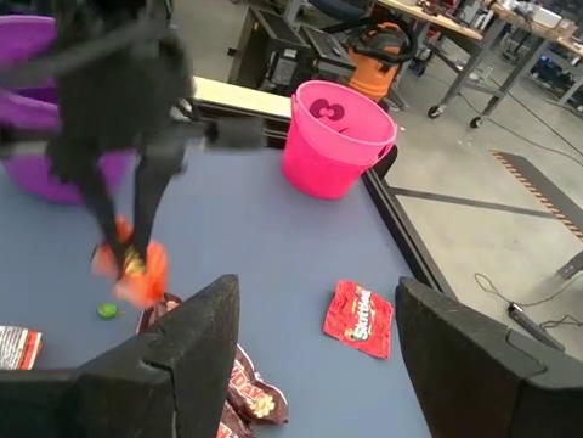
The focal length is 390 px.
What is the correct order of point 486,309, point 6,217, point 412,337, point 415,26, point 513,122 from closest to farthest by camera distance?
point 412,337, point 6,217, point 486,309, point 415,26, point 513,122

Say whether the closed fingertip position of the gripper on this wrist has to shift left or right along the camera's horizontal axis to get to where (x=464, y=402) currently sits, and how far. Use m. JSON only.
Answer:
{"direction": "right", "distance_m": 0.024}

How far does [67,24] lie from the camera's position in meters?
0.204

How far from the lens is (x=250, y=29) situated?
2.242 m

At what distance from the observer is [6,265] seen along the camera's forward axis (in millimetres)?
326

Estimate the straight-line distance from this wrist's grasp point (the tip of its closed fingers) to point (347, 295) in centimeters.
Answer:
33.6

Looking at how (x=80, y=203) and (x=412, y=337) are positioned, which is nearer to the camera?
(x=412, y=337)

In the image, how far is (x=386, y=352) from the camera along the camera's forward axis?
410 millimetres

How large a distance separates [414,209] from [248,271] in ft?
6.727

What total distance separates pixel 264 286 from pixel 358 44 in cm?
285.1

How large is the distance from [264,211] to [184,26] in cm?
307.1

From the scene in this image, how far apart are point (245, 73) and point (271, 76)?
21.7 cm

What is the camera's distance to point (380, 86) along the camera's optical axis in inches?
121.47

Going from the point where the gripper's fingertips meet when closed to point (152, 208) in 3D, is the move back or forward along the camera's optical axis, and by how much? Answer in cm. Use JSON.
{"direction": "forward", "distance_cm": 13.5}

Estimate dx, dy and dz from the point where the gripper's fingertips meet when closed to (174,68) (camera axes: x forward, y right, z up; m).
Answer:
(0.076, -0.064, 0.090)

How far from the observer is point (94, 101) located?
0.199m

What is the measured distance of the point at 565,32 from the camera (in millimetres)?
3456

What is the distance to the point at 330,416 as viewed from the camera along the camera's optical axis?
13.45 inches

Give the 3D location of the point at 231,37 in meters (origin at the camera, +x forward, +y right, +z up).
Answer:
(3.259, -0.502, 1.511)

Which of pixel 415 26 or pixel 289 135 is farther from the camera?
pixel 415 26

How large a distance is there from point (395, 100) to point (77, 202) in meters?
3.510

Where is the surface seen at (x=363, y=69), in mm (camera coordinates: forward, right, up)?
(2938, 537, 1107)

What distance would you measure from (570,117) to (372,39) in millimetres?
4223

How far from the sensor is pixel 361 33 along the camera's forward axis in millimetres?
3035

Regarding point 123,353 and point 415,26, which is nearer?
point 123,353

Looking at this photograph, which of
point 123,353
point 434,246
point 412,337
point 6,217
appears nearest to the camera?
point 123,353

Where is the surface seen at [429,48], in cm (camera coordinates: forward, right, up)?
(373.0, 130.1, 161.2)
